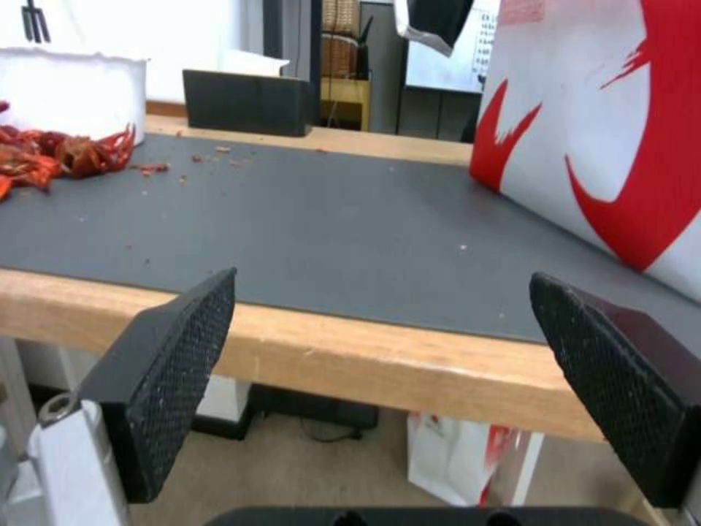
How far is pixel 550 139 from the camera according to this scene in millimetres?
330

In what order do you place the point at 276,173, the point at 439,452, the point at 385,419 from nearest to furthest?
the point at 276,173 < the point at 439,452 < the point at 385,419

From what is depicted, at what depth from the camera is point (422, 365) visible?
0.173 metres

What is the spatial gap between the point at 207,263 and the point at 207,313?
15.0cm

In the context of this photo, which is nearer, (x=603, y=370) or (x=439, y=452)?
(x=603, y=370)

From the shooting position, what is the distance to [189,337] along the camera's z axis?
8.9cm

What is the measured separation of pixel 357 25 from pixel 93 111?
7.126 ft

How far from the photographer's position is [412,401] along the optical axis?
17.9cm

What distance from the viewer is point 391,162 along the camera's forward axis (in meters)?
0.529

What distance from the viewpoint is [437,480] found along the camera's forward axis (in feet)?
3.382

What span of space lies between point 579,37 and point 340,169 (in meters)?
0.275

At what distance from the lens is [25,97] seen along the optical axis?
38.1 cm

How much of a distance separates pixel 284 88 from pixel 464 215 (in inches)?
16.85

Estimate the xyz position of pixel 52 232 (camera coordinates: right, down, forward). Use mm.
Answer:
(-220, -20, 257)

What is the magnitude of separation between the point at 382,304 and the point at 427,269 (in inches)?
2.23

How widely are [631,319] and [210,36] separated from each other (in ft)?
2.643

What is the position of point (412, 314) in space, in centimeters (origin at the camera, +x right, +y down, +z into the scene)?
(3.5, 2.0, 20.3)

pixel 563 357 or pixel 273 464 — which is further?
pixel 273 464

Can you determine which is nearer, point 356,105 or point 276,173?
point 276,173

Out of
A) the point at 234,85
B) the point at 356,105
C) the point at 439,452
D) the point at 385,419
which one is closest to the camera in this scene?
the point at 234,85

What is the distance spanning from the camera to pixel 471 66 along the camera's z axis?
231.3 centimetres

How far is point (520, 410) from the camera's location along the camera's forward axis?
17.2 cm

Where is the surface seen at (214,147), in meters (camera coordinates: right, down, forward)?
(-0.209, -0.138, 0.534)
